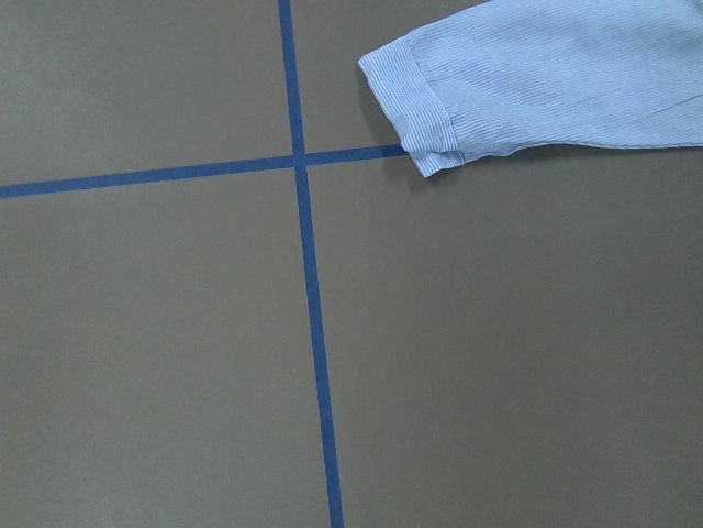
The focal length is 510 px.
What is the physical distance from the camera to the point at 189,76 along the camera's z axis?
42.2 centimetres

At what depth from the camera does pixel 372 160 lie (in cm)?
41.8

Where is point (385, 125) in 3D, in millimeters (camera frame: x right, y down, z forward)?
(27, -116, 420)

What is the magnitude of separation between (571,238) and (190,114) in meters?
0.327

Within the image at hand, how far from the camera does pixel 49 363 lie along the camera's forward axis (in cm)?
40.6

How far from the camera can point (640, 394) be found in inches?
16.01

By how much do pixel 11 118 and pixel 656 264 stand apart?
1.774ft

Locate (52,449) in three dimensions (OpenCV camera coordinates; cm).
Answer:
(-23.7, 14.4, 40.2)

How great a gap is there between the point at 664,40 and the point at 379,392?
14.70 inches

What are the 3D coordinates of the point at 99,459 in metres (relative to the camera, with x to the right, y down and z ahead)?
(-0.199, 0.151, 0.402)

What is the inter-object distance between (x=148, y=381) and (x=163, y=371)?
1.4 cm

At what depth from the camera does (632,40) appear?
0.422 metres

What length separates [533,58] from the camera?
423mm

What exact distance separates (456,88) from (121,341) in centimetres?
33.7

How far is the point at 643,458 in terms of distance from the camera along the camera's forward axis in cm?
40.3

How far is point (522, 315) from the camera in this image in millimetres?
410

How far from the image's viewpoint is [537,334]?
0.409m

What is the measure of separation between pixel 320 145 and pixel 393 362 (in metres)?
0.185
